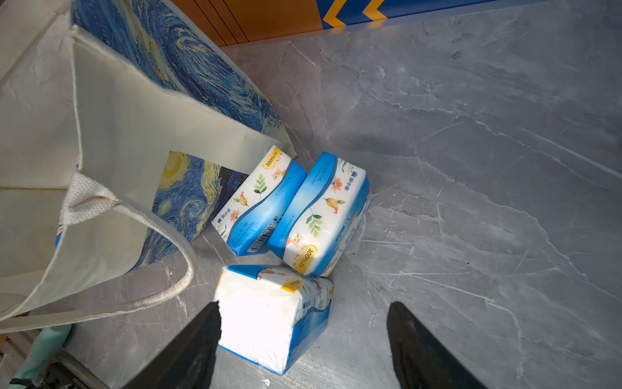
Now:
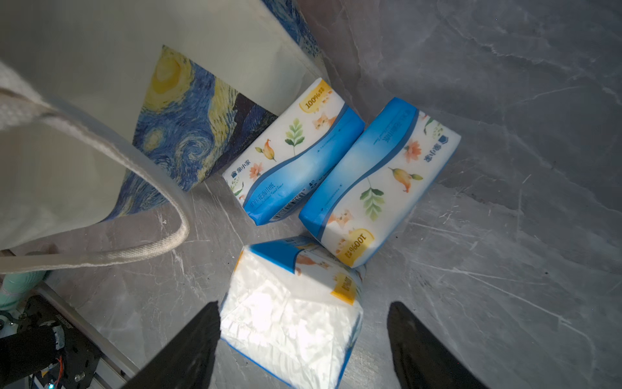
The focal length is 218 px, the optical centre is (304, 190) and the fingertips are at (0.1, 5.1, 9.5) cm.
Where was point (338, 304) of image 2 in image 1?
[285, 295]
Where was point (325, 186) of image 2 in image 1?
[283, 219]
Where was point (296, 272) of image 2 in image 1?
[258, 278]
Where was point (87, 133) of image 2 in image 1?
[132, 210]
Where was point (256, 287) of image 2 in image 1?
[231, 294]
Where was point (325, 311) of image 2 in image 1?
[277, 301]
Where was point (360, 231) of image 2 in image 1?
[308, 247]
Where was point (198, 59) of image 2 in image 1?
[192, 152]
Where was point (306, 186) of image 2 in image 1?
[271, 221]
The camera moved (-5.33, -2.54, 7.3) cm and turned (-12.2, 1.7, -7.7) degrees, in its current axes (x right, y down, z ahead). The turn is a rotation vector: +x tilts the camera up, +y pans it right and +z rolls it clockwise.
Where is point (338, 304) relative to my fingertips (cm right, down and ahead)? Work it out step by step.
Same point in image 1: (285, 295)
Lens distortion: small
Corrected for the turn = (285, 295) rotated by (12.2, -1.7, 7.7) degrees = (270, 239)
Parallax in x = 270 − 338 = -68 px
Pixels from centre = 270 − 304 = -34 px
Depth = (focal length × move right − pixels from centre × move ahead) ÷ parallax = (218 × (-5.33) − (-34) × 7.3) ÷ (-68) = (-1161.94 − (-248.2)) ÷ (-68) = -913.74 ÷ (-68) = 13.4 cm
Right of the camera ≈ 2.1 cm
Down from the camera ≈ 6.6 cm
From the fingertips = (right, down, depth) − fingertips = (2.1, 6.6, 13.4) − (0.1, 5.1, 9.5) = (2.0, 1.5, 3.9) cm
Between the fingers? no
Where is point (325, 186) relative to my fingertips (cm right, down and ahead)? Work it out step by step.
Same point in image 1: (283, 219)
Lens distortion: small
Corrected for the turn = (283, 219) rotated by (12.2, -1.7, 7.7) degrees = (276, 169)
Parallax in x = 276 − 325 = -49 px
Pixels from centre = 276 − 304 = -28 px
Depth = (focal length × move right − pixels from centre × move ahead) ÷ parallax = (218 × (-5.33) − (-28) × 7.3) ÷ (-49) = (-1161.94 − (-204.4)) ÷ (-49) = -957.54 ÷ (-49) = 19.5 cm
Right of the camera = (x − centre x) × depth ÷ focal length = (325 − 304) × 19.5 ÷ 218 = 1.9 cm
Down from the camera = (y − centre y) × depth ÷ focal length = (186 − 190) × 19.5 ÷ 218 = -0.4 cm
From the fingertips = (right, down, depth) − fingertips = (1.9, -0.4, 19.5) − (0.1, 5.1, 9.5) = (1.8, -5.5, 10.0) cm
Between the fingers? no
